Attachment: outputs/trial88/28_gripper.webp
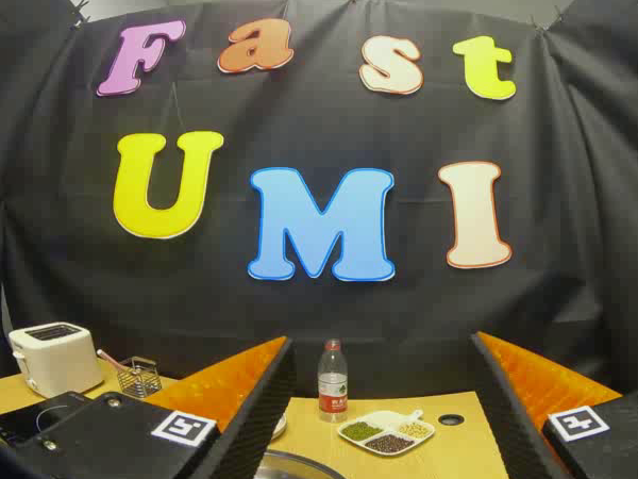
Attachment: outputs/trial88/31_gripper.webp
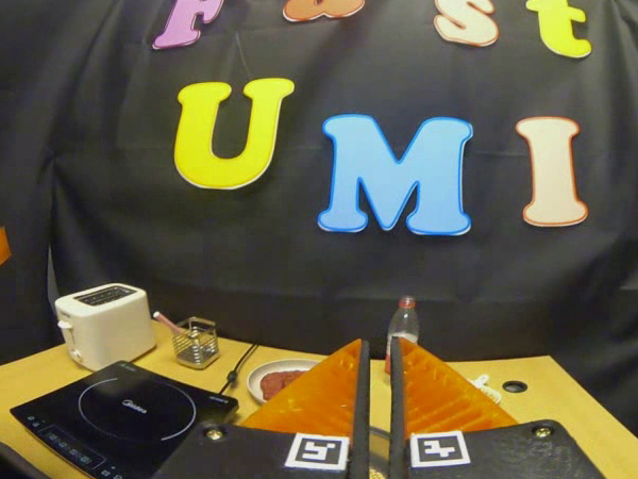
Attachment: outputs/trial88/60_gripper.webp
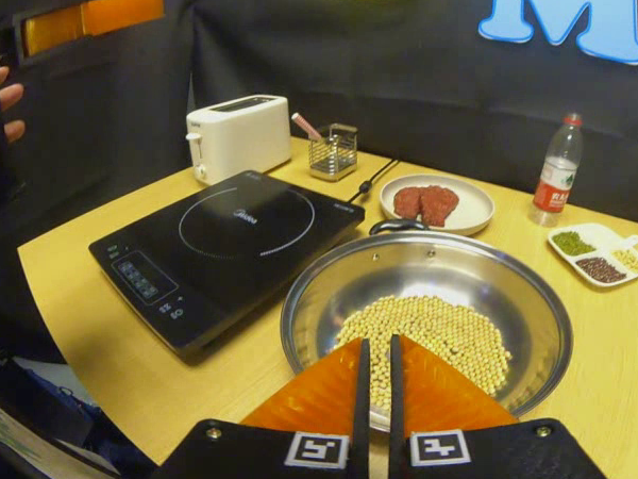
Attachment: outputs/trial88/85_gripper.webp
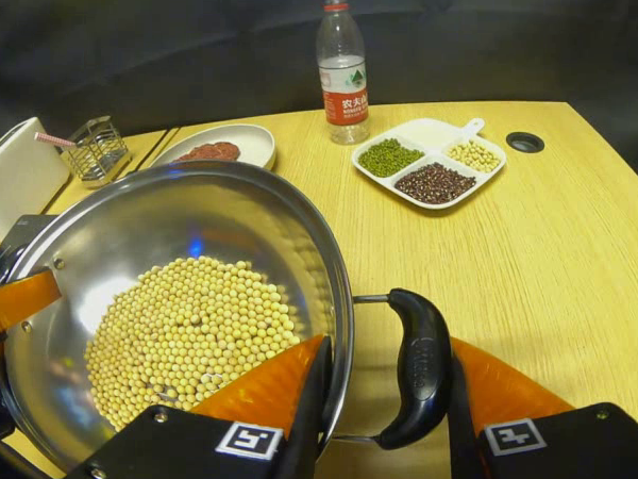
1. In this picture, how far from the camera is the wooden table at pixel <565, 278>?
The wooden table at pixel <565, 278> sits about 23.4 centimeters away.
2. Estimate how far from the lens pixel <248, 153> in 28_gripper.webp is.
Roughly 84.1 centimeters.
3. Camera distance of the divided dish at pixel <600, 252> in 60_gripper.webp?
About 39.3 centimeters.
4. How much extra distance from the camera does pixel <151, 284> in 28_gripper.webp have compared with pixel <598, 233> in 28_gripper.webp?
Estimated 19.7 centimeters.
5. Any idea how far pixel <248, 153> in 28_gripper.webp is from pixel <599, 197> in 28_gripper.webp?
Looks like 89.4 centimeters.
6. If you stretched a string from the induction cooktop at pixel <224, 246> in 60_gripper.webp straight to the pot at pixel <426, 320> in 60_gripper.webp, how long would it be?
That's roughly 25.4 centimeters.
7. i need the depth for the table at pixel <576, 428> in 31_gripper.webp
Around 35.7 centimeters.
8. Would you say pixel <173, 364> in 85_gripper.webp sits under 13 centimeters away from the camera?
No.
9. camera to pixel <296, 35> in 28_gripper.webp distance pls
87.7 centimeters or so.
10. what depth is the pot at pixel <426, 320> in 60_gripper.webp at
The pot at pixel <426, 320> in 60_gripper.webp sits about 33.9 centimeters away.
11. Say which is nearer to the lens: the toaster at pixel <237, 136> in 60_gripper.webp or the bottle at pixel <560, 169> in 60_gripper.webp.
The bottle is closest.
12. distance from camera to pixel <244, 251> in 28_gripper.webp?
Approximately 81.2 centimeters.
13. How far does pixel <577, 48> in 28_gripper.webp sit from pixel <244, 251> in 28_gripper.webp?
That's roughly 116.7 centimeters.
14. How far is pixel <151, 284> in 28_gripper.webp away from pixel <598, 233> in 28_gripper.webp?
My estimate is 113.0 centimeters.
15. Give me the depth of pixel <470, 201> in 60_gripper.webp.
It's 57.7 centimeters away.
